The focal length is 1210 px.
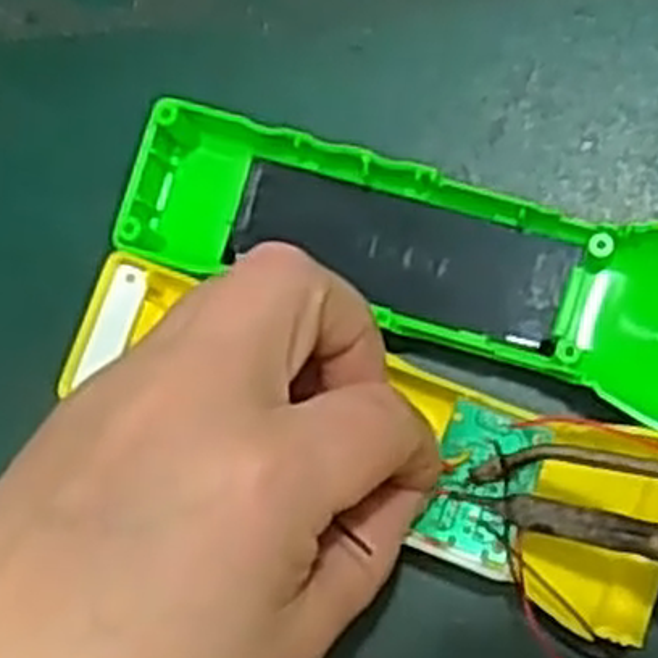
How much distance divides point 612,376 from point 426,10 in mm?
113

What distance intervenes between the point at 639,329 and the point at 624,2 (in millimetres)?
89

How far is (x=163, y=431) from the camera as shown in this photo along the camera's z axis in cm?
22.4

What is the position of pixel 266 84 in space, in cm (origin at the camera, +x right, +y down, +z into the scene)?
(-1.6, -6.6, 34.2)

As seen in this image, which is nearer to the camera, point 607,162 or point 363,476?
point 363,476

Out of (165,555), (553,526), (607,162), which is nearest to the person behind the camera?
(165,555)

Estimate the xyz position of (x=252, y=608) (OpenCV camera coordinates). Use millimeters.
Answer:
(-14, 53, 226)

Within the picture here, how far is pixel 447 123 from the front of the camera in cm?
33.5

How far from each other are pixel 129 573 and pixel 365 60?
17.3 centimetres

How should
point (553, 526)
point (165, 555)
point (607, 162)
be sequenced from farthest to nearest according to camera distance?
point (607, 162), point (553, 526), point (165, 555)

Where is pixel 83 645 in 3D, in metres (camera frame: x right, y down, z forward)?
(-0.045, 0.058, 0.222)

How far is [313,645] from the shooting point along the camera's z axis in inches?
9.74

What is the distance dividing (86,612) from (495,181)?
0.17 meters

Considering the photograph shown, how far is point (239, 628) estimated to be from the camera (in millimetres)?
226

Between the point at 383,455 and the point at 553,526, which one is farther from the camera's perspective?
the point at 553,526

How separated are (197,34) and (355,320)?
123 millimetres

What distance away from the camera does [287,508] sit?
0.736 ft

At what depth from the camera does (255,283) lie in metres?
0.24

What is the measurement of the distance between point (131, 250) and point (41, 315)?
0.110 feet

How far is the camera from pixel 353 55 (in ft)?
1.12

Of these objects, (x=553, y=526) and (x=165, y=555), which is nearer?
(x=165, y=555)

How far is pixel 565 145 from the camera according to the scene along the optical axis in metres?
0.33

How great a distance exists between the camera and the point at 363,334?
26.5 cm
